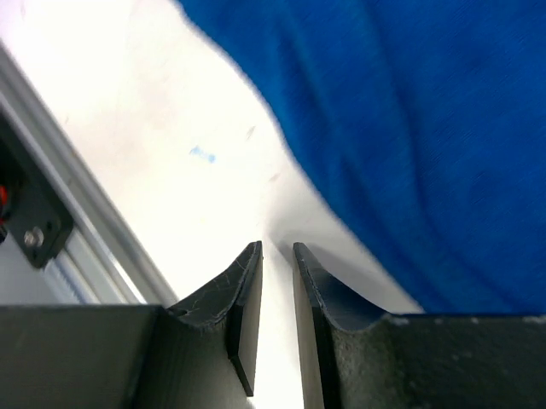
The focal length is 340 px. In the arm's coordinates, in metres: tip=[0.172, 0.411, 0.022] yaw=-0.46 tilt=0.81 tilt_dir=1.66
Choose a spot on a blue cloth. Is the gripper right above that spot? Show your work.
Blue cloth: pixel (408, 102)
Going straight down, the gripper lands at: (289, 242)
Offset right in the image ≈ 0.050 m
Offset up in the image ≈ 0.062 m
Image right, in the arm's axes = (cos(yaw), sin(yaw)) = (cos(-0.46), sin(-0.46)) = (0.896, -0.444)
Image up, in the arm's axes = (-sin(yaw), cos(yaw)) = (0.444, 0.896)
Move = offset right × image right + offset up × image up = 0.050 × (0.896, -0.444) + 0.062 × (0.444, 0.896) = (0.072, 0.033) m
New position = tip + move = (0.172, 0.411) + (0.072, 0.033) = (0.244, 0.444) m
Length of the move = √(0.072² + 0.033²) = 0.079 m
Lined up (within 0.02 m)? 0.079 ≥ 0.02, so no
